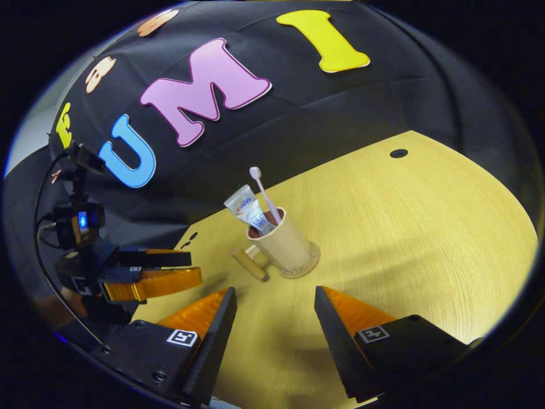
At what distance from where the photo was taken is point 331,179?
0.47m

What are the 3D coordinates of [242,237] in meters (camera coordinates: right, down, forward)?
(-0.082, 0.103, 0.488)

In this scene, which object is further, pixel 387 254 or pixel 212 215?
pixel 212 215

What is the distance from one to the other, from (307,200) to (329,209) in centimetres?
8.9

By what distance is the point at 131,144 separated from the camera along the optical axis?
19.70 inches

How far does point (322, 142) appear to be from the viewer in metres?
0.52

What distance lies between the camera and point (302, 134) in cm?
50.5

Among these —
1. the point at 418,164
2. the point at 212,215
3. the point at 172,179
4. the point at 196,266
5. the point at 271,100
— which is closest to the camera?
the point at 418,164

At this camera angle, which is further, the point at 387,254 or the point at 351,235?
the point at 351,235

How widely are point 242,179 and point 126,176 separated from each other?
0.53 m

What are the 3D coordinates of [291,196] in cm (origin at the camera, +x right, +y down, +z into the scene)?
(5.5, -2.5, 52.0)

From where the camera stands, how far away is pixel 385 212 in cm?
27.7

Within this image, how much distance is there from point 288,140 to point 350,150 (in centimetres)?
20.5

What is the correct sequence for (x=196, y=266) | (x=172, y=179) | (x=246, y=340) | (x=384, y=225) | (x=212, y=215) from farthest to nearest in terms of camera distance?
(x=212, y=215) > (x=172, y=179) > (x=196, y=266) > (x=384, y=225) > (x=246, y=340)

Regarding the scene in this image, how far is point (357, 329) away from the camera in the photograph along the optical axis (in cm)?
6.8

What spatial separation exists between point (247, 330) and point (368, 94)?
0.69 meters

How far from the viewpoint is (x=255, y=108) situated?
0.45m

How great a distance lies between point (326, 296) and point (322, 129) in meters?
0.51

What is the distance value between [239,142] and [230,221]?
0.979ft

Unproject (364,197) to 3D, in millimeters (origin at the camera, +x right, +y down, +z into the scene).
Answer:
(190, -18, 341)

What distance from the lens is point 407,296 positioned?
0.14m

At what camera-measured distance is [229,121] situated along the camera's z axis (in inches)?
18.89

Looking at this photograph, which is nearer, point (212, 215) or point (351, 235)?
point (351, 235)
